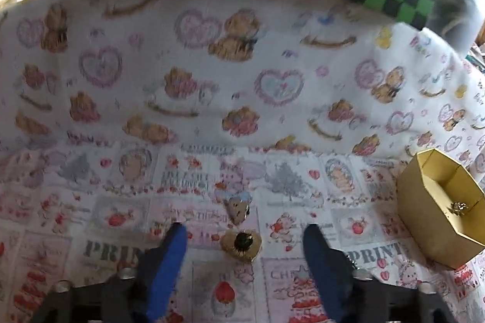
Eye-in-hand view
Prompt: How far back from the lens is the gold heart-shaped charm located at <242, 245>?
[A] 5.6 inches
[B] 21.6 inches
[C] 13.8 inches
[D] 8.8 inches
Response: [A] 5.6 inches

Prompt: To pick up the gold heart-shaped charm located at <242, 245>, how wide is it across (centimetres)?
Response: 2.5 centimetres

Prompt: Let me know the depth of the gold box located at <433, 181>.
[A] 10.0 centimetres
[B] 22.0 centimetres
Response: [B] 22.0 centimetres

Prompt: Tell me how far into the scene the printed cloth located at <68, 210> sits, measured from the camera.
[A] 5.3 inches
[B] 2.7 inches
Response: [A] 5.3 inches

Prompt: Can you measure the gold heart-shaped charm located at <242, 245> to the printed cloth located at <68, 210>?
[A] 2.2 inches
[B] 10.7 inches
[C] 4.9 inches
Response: [C] 4.9 inches

